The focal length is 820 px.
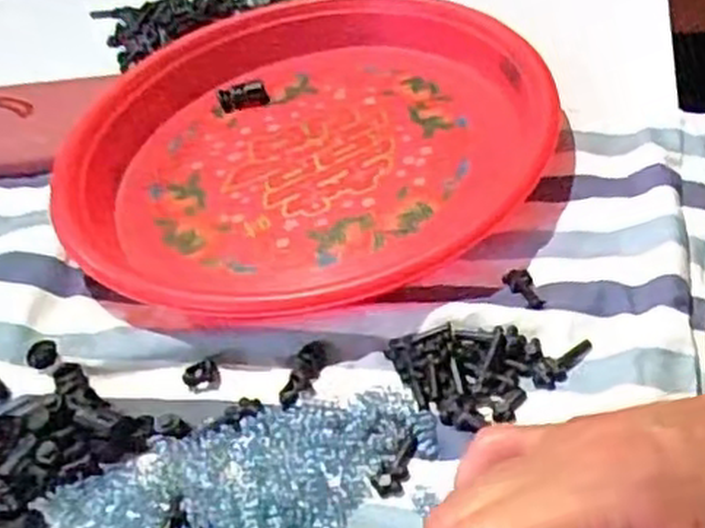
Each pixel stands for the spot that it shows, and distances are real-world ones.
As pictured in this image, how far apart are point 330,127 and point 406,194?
0.076 metres

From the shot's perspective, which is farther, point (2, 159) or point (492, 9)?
point (492, 9)

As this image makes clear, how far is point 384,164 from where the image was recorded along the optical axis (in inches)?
17.41

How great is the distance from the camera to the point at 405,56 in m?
0.514

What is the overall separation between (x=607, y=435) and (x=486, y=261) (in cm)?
17.3

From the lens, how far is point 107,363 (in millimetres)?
383

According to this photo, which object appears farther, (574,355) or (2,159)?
(2,159)

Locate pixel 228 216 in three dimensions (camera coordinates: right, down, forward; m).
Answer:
(-0.062, -0.025, 0.442)

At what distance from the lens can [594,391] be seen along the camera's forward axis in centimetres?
31.6

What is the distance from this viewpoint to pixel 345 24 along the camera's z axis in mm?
525

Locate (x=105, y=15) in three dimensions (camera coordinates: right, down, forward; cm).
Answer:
(-17.6, -18.3, 64.0)

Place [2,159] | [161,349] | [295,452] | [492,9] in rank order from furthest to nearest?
[492,9] → [2,159] → [161,349] → [295,452]

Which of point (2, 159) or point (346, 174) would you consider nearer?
point (346, 174)

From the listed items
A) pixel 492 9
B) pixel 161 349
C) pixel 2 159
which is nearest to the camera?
pixel 161 349

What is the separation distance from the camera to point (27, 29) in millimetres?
650

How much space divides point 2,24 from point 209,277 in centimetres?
35.9

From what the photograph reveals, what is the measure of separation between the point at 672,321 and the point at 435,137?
18.2 centimetres

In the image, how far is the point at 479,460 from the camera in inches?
10.33

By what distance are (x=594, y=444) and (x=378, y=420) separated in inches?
4.95

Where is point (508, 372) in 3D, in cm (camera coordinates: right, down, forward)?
(6.5, 4.5, 33.3)

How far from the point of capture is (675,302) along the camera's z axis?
0.328m

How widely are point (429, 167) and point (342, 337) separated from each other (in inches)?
4.71

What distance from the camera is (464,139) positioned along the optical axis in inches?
17.68
